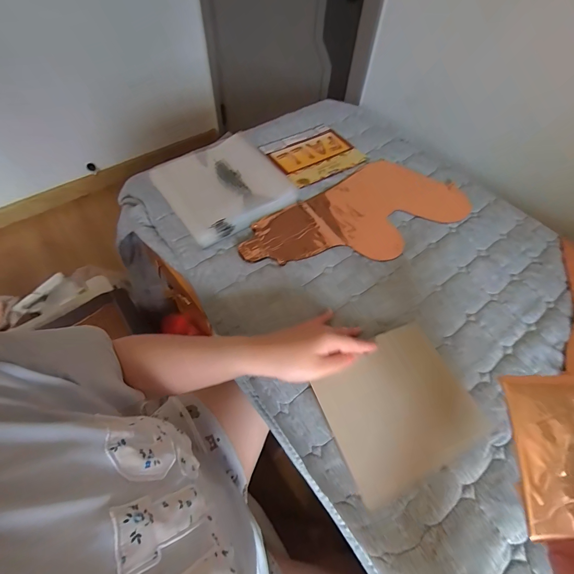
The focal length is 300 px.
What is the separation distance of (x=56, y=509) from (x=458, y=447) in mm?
411

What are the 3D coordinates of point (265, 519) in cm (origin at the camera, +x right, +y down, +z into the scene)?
(-4.4, 47.9, 62.3)

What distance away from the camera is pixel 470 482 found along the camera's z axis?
1.148 ft

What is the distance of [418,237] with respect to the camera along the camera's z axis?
1.805ft

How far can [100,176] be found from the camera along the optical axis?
56.69 inches

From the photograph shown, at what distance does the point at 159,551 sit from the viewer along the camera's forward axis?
0.235m

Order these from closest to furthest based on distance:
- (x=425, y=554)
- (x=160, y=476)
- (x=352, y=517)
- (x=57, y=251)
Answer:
(x=160, y=476)
(x=425, y=554)
(x=352, y=517)
(x=57, y=251)

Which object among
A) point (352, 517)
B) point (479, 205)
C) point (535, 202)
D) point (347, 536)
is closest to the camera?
point (352, 517)

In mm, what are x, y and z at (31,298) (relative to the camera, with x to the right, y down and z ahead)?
(-955, 44, 1128)

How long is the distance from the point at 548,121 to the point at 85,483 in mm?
901

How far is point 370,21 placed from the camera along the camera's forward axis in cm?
86.5

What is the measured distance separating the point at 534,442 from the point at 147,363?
0.408 metres

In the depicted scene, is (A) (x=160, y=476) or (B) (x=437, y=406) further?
(B) (x=437, y=406)

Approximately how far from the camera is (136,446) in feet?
0.897

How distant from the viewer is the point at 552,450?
248 millimetres

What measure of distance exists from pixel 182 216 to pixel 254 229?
13.0 cm

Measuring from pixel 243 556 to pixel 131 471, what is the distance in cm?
16.2

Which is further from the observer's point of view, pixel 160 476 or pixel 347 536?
pixel 347 536

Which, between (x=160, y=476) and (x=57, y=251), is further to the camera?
(x=57, y=251)

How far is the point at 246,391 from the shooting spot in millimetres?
519

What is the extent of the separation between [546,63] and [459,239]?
0.348 m

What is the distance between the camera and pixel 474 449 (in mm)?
371

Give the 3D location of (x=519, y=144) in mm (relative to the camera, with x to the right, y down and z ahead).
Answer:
(494, -303, 642)
